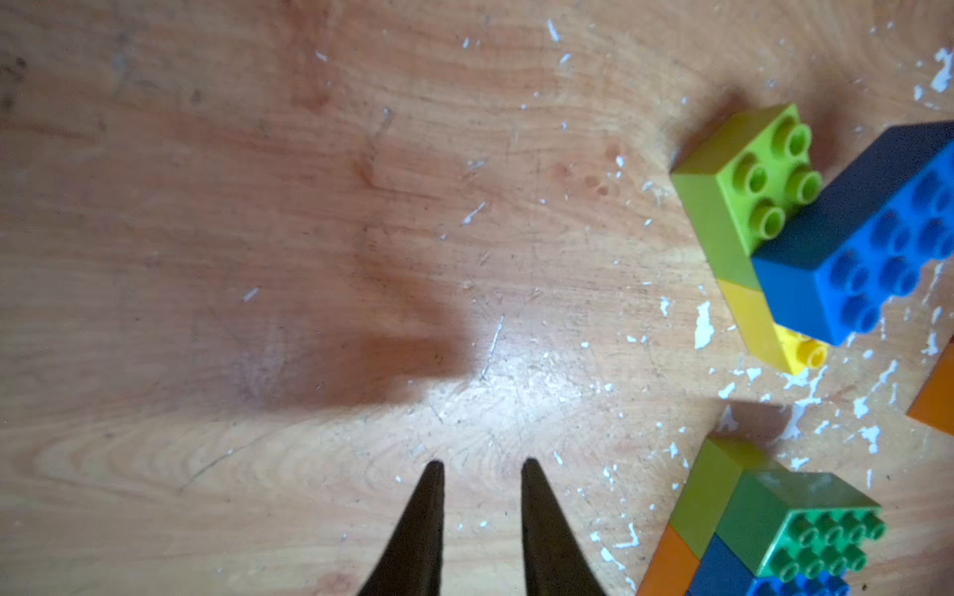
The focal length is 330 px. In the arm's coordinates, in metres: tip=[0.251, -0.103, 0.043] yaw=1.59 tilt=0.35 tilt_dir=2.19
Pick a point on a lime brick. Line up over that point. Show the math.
Lime brick: at (747, 181)
Where the gripper would land: (459, 416)
Error right in the picture ≈ 0.082 m
Error up in the picture ≈ 0.076 m
Picture right, in the arm's axes = (cos(yaw), sin(yaw)) = (cos(1.59), sin(1.59)) = (-0.019, 1.000)
Picture up, in the arm's axes = (-sin(yaw), cos(yaw)) = (-1.000, -0.019)
Move = error right · picture right + error up · picture up = 0.082 · (-0.019, 1.000) + 0.076 · (-1.000, -0.019) = (-0.078, 0.081) m
Target = tip + move = (0.251, -0.103) + (-0.078, 0.081) = (0.173, -0.022) m
Length of the move = √((-0.078)² + 0.081²) = 0.112 m
Already lined up (within 0.02 m)? 0.112 ≥ 0.02, so no
